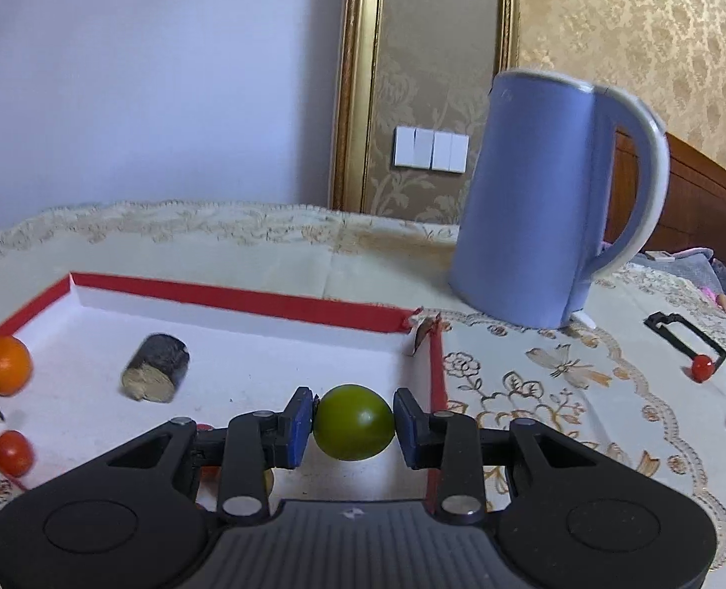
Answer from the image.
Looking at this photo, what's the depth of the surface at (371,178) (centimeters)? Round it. Judging by eye, the surface at (371,178) is 80 cm from the camera.
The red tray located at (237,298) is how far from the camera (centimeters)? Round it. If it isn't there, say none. The red tray located at (237,298) sits 26 cm from the camera.
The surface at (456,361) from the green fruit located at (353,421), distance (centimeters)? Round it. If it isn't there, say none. The surface at (456,361) and the green fruit located at (353,421) sit about 16 cm from each other.
